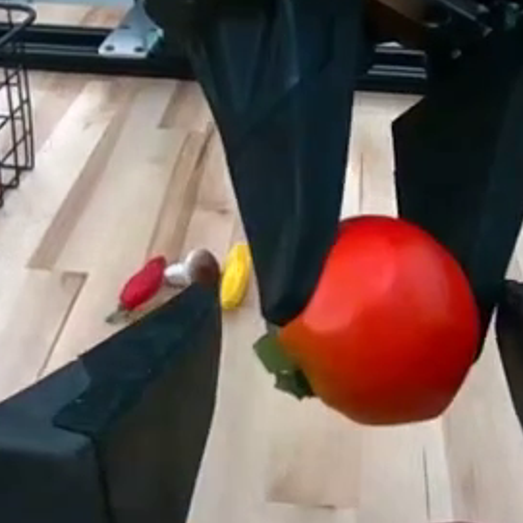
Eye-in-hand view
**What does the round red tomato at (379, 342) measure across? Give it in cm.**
2.6

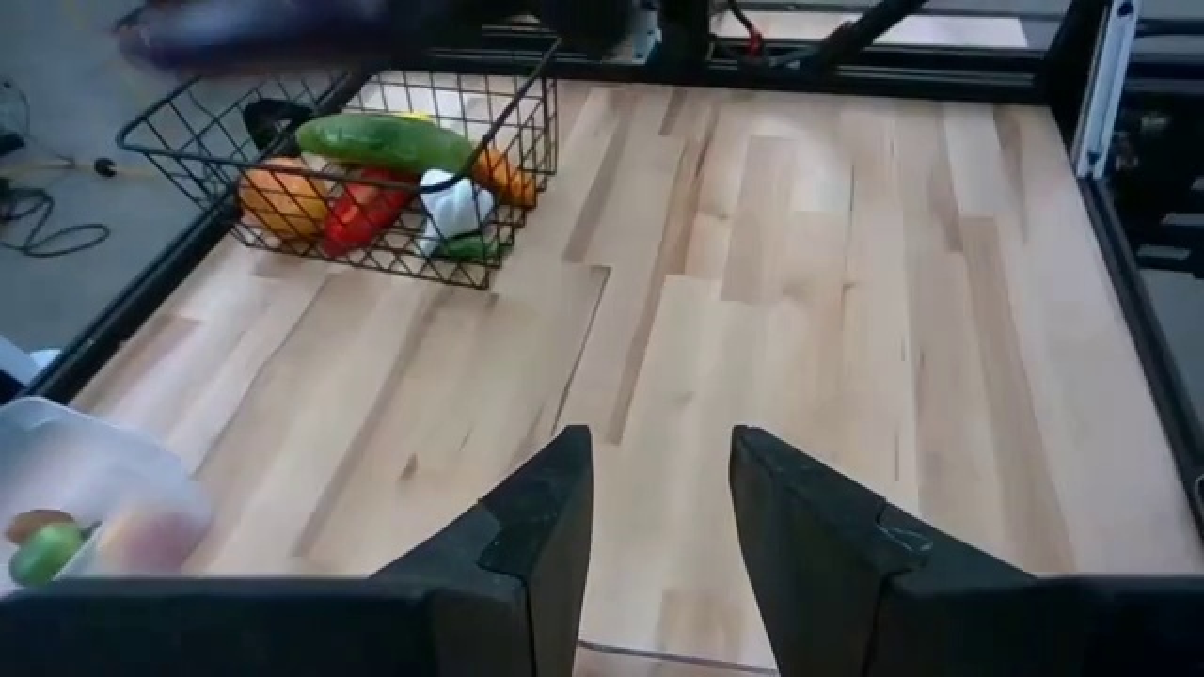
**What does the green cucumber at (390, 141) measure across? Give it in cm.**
4.4

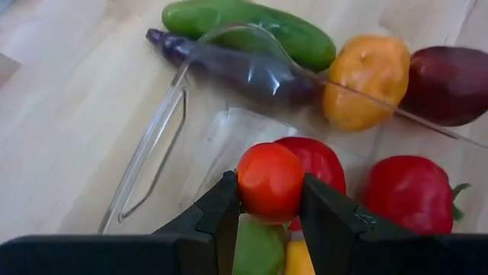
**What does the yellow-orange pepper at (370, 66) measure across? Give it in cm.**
6.1

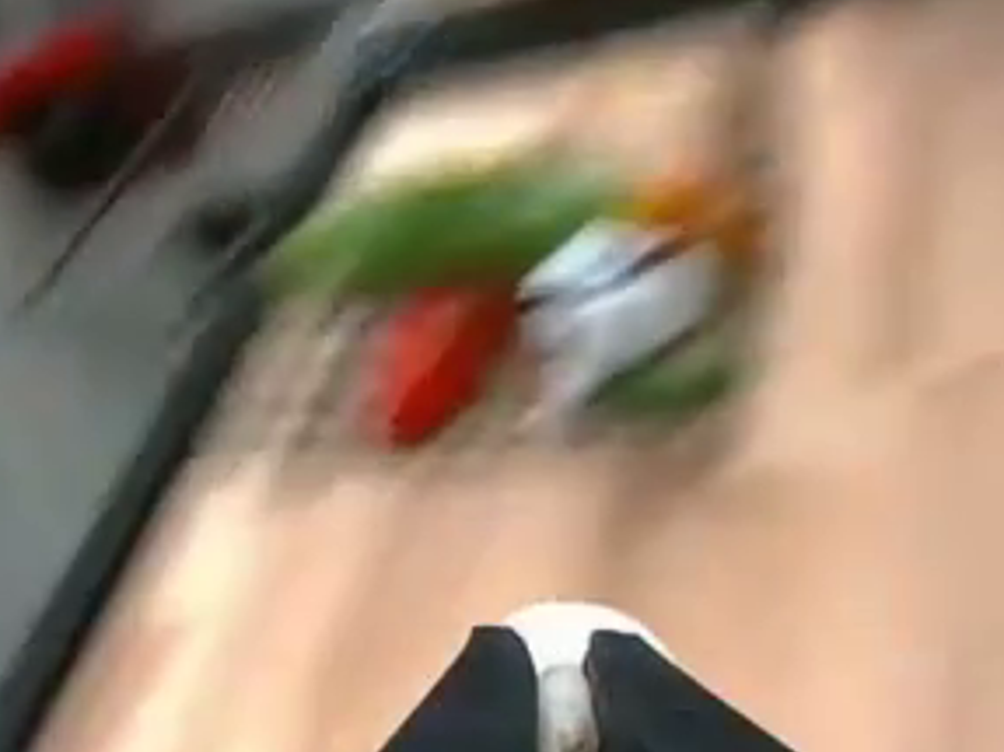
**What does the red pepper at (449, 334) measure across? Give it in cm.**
5.3

